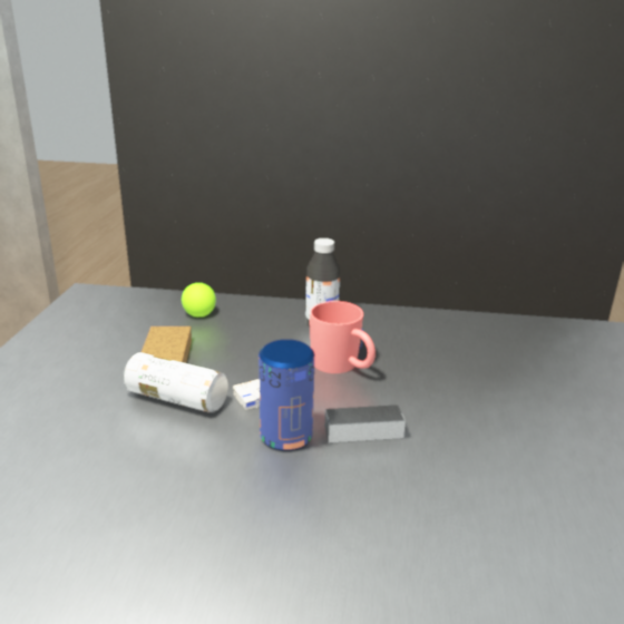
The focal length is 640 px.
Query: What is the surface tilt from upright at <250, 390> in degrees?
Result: 90 deg
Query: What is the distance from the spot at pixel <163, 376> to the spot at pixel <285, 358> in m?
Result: 0.20 m
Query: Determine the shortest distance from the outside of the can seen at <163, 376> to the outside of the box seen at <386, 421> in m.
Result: 0.14 m
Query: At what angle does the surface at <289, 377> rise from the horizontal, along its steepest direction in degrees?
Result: 90 deg
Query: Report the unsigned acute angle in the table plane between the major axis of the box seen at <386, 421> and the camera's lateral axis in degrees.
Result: 8 deg
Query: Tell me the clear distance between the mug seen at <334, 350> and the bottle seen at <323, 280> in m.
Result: 0.07 m
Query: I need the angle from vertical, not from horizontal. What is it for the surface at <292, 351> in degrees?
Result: 90 deg
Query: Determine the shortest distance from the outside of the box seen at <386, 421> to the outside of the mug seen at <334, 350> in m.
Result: 0.09 m
